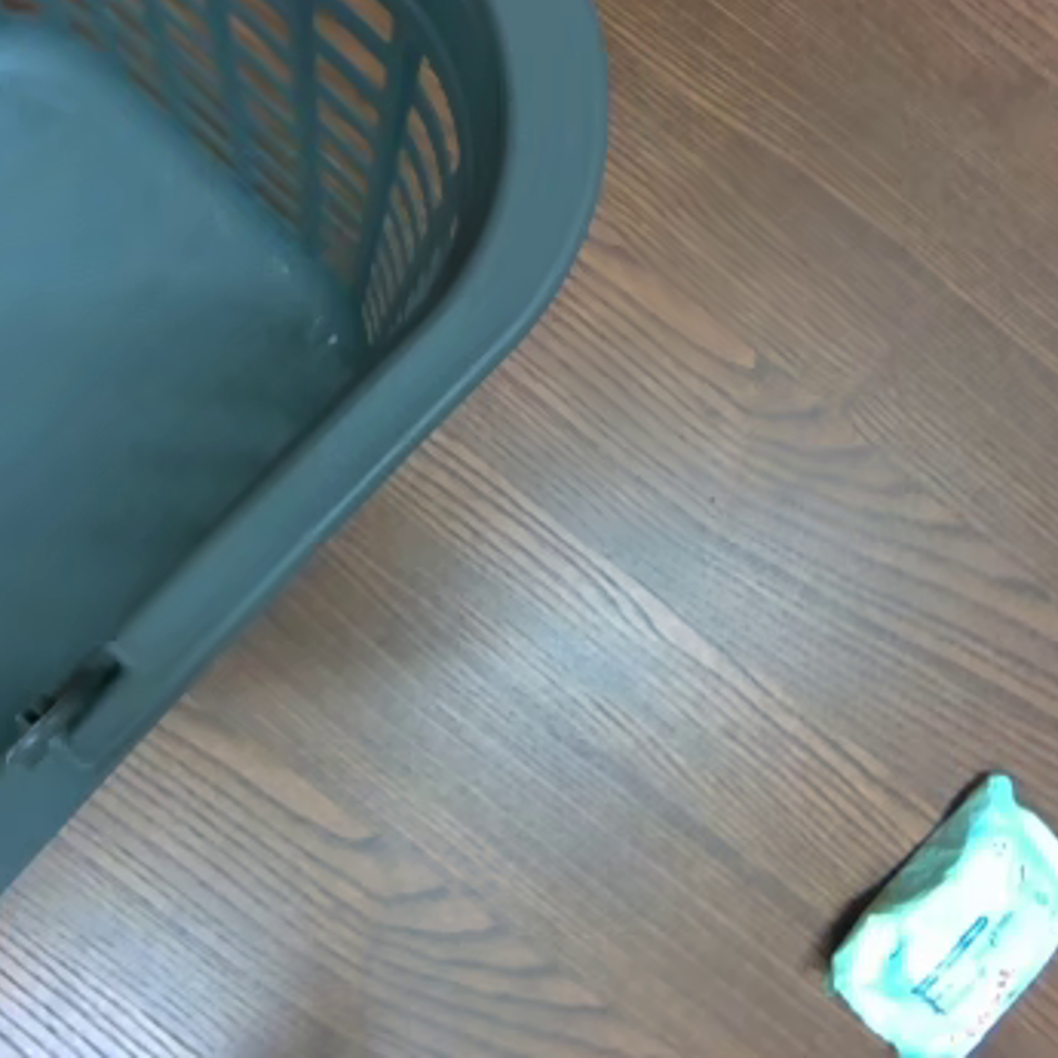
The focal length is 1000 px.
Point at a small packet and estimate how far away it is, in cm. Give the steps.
Position in the image: (961, 930)
Edge pixels: (902, 870), (1029, 982)
Span in pixels = sqrt((1029 - 902)^2 + (982 - 870)^2) = 169 px
Physical span: about 7.4 cm
Distance from the camera = focal length * physical span / span in pixels = 1000 * 7.4 / 169 = 43.8 cm
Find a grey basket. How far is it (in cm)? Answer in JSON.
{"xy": [50, 243], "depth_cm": 43.9}
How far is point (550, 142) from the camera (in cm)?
18.0
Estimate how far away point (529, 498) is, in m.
0.46
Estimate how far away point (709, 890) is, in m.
0.46
